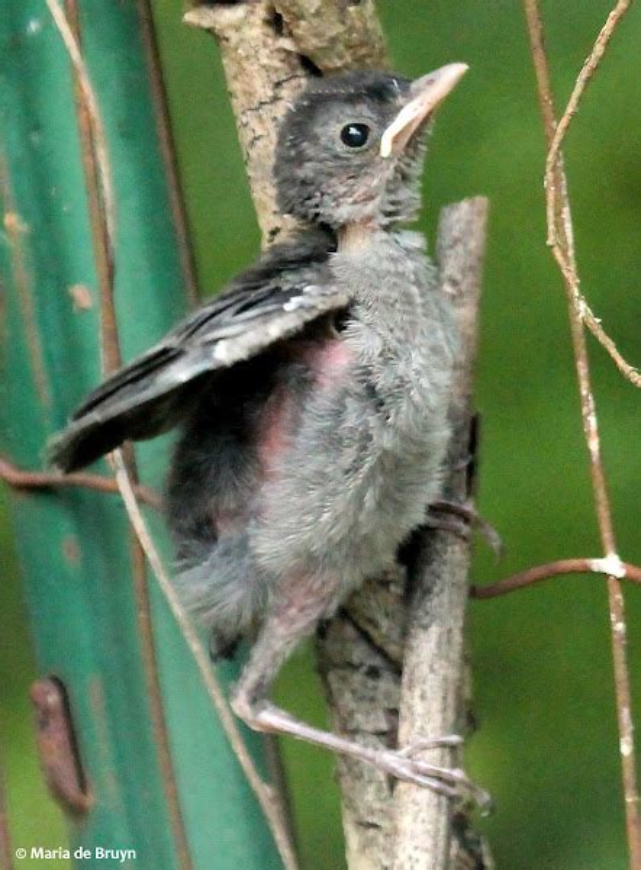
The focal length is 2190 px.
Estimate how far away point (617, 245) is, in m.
0.49
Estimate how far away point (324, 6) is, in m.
0.37
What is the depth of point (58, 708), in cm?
38.7
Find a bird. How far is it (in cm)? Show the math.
Location: (305, 395)
Edge pixels: (247, 719), (363, 70)
Size in the image = sqrt((363 - 247)^2 + (719 - 70)^2) = 659 px
Real size: about 11.0 cm
Distance = focal length * real size / size in the image = 2190 * 11.0 / 659 = 36.6 cm
